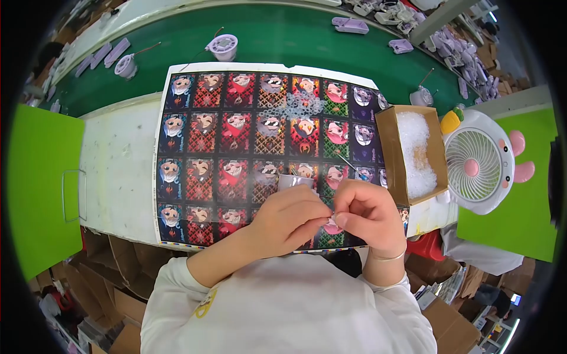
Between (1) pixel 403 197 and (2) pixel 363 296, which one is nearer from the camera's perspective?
(2) pixel 363 296

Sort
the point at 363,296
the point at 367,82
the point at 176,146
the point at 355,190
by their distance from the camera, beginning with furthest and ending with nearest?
the point at 367,82 → the point at 176,146 → the point at 363,296 → the point at 355,190

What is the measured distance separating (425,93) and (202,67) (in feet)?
1.835

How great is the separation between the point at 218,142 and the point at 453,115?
0.525 metres

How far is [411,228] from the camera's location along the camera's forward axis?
1.219 ft

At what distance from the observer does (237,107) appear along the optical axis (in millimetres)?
326

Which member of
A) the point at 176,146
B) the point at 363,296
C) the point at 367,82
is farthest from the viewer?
the point at 367,82

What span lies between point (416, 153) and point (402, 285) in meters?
0.316

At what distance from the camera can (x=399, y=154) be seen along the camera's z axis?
30.1 centimetres

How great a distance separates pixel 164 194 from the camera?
1.002ft

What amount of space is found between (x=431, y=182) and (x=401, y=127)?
0.522 feet

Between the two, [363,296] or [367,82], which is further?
[367,82]

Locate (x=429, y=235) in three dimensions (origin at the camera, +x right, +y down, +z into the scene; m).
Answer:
(0.795, 0.302, 0.731)

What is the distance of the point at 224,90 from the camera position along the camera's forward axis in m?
0.317

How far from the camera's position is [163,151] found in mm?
301

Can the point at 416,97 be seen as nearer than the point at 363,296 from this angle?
No

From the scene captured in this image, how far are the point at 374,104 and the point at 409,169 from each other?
0.551 feet

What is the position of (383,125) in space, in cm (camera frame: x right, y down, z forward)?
(20.9, -12.0, 33.5)

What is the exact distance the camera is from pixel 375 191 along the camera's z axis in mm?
190

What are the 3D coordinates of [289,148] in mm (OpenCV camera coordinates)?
(8, -61, 339)

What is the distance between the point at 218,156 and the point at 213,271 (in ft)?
0.672

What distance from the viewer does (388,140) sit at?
1.083ft

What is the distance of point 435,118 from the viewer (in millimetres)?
310
